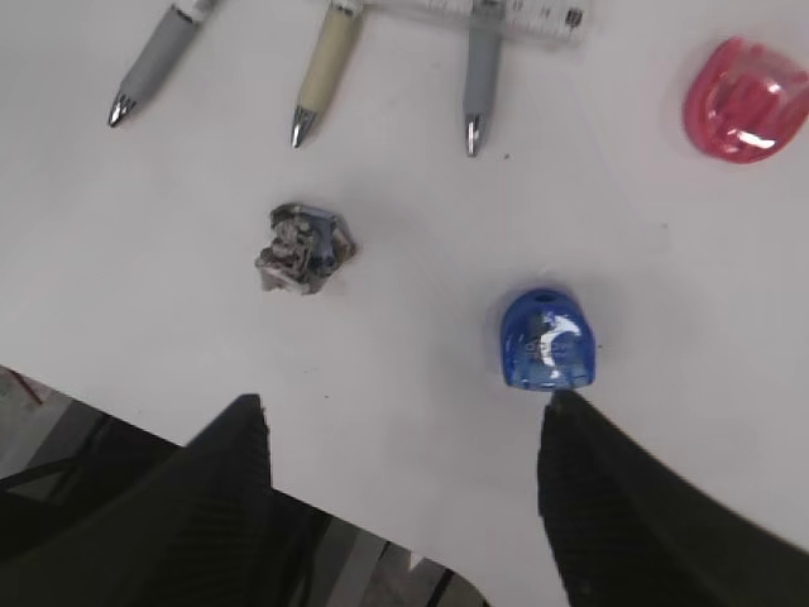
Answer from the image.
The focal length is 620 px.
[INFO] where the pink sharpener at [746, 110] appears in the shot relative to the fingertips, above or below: Above.
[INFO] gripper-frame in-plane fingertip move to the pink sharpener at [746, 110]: Right 0.122 metres, then up 0.037 metres.
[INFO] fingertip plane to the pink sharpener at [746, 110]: 0.118 metres.
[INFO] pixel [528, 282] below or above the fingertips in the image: Above.
